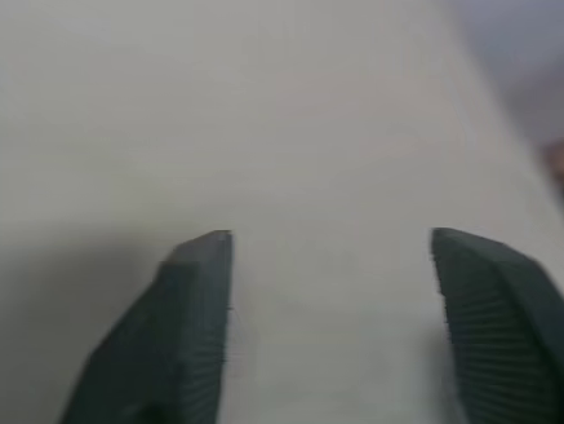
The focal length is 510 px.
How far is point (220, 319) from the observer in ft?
0.307

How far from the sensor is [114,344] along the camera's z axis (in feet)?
0.223

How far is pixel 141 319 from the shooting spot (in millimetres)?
71

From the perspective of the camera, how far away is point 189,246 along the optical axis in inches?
3.66

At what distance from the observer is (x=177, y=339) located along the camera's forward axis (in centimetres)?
6.8

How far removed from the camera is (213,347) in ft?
0.275

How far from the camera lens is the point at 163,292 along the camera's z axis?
7.5 centimetres

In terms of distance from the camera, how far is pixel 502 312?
0.074 metres
